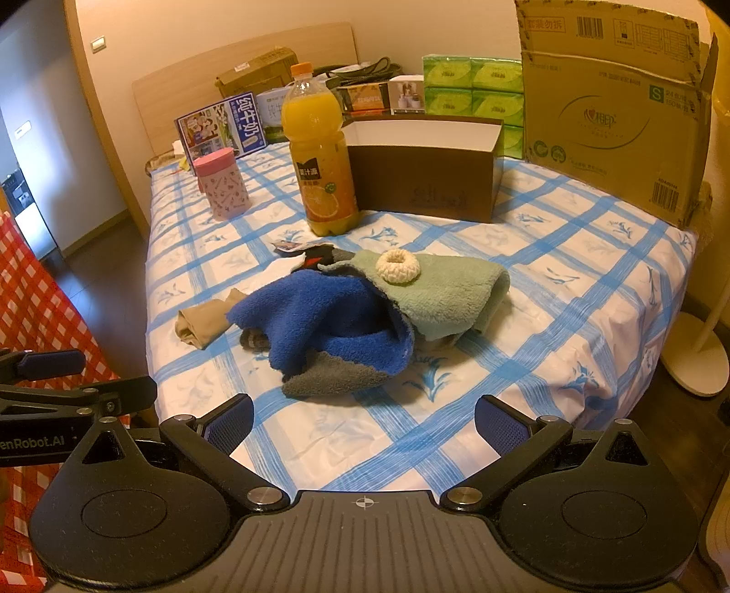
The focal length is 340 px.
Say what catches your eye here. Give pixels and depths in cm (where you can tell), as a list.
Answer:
- cream scrunchie (398,267): 29.8 cm
- open brown box (424,177): 48.3 cm
- fan stand (697,347)
- pink cup (222,185): 60.5 cm
- blue towel (328,314): 30.1 cm
- grey cloth (333,381): 29.3 cm

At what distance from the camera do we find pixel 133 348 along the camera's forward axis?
1.312 metres

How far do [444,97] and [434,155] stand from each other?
1.369 feet

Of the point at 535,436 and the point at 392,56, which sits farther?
the point at 392,56

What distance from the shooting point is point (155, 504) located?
0.050m

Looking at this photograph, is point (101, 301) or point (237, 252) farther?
point (101, 301)

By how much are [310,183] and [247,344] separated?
0.256 m

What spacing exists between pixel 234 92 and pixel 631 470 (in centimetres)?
186.7

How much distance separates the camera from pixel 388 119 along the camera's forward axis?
0.665 meters

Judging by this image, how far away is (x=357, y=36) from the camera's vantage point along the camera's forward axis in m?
1.587

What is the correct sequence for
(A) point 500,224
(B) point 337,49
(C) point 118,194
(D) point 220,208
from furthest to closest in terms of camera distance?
(C) point 118,194 > (B) point 337,49 > (D) point 220,208 > (A) point 500,224

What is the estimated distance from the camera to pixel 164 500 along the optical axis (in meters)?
0.052

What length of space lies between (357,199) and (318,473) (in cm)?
45.1

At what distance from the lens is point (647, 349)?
0.359 m

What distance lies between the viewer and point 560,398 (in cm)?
27.1

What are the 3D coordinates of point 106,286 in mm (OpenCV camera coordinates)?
(-1694, -185, 1757)

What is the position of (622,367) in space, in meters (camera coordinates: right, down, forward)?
(0.296, 0.061, 0.307)

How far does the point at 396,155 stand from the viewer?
1.557ft
